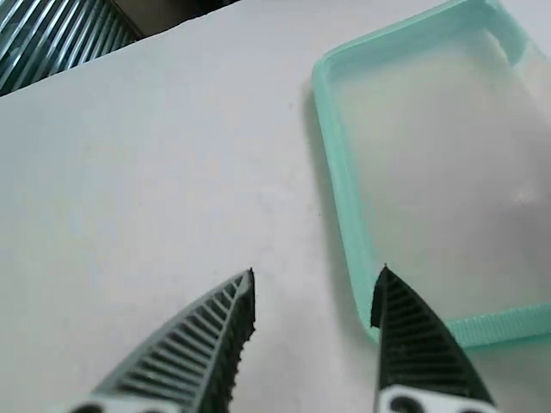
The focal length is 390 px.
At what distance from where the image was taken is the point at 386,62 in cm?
26.5

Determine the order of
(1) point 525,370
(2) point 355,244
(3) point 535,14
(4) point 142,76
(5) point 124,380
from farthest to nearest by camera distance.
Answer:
(4) point 142,76
(3) point 535,14
(2) point 355,244
(1) point 525,370
(5) point 124,380

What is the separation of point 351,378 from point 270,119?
0.177 meters

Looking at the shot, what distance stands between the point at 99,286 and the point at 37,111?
257 millimetres

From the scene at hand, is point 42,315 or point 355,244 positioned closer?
point 355,244

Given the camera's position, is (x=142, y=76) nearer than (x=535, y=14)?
No

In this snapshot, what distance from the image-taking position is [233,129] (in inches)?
11.16

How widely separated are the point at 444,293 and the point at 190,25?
1.149 feet

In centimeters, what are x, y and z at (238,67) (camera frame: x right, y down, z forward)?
(-3.1, -11.5, 32.3)

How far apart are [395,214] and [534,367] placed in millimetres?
87

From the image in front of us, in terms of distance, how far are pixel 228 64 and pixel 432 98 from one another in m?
0.174

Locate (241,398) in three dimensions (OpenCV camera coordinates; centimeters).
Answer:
(-1.6, 8.8, 17.9)

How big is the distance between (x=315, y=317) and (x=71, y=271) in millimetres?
173

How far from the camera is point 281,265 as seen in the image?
209 millimetres

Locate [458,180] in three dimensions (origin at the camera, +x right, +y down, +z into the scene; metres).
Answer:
(0.094, -0.013, 0.201)

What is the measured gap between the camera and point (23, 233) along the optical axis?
0.302m

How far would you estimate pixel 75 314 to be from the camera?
0.240 m

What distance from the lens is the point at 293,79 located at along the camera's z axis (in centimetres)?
29.0

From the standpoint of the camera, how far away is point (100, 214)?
0.283m

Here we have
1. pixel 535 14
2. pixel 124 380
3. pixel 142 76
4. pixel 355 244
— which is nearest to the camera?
pixel 124 380

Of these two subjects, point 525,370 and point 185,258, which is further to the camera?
point 185,258

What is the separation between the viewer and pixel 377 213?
207 millimetres

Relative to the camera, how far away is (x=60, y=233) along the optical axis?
0.287 metres
